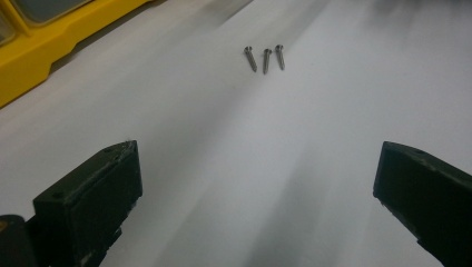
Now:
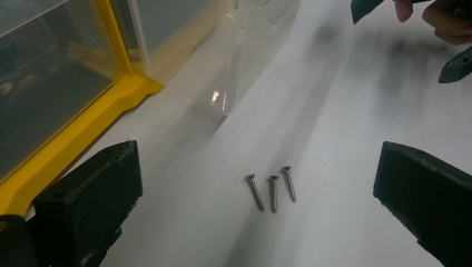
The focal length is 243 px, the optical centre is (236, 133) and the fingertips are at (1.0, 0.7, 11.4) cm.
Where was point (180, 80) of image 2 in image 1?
out of view
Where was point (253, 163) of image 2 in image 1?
[252, 43]
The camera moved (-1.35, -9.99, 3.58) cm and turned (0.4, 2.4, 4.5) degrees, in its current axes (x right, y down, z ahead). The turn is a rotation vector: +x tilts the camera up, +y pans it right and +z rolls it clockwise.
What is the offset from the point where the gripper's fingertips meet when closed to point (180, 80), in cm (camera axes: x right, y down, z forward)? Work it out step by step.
Same point in image 1: out of view, so can't triangulate
Estimated depth ≈ 21.1 cm
Right of the camera = (x − centre x) × depth / focal length = (180 − 236) × 21.1 / 243 = -4.9 cm
Down from the camera = (y − centre y) × depth / focal length = (80 − 133) × 21.1 / 243 = -4.6 cm
From the fingertips = (right, down, depth) − fingertips = (-4.9, -4.6, 21.1) − (1.0, 0.7, 11.4) = (-5.9, -5.3, 9.7) cm
Is that point where the fingertips would close? no
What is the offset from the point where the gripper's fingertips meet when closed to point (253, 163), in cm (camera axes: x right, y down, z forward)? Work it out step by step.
Same point in image 1: (252, 43)
Lens distortion: small
Without the rotation = (252, 43) rotated by (-0.4, -2.4, -4.5) degrees = (235, 44)
Disparity in y = 44 − 163 = -119 px
Pixels from centre = 44 − 133 = -89 px
Depth = (focal length × move down − pixels from centre × move ahead) / disparity = (243 × (-9.99) − (-89) × 3.58) / (-119) = (-2427.57 − (-318.62)) / (-119) = -2108.95 / (-119) = 17.7 cm
Right of the camera = (x − centre x) × depth / focal length = (253 − 236) × 17.7 / 243 = 1.2 cm
Down from the camera = (y − centre y) × depth / focal length = (163 − 133) × 17.7 / 243 = 2.2 cm
From the fingertips = (right, down, depth) − fingertips = (1.2, 2.2, 17.7) − (1.0, 0.7, 11.4) = (0.2, 1.5, 6.3) cm
Is that point where the fingertips would close? no
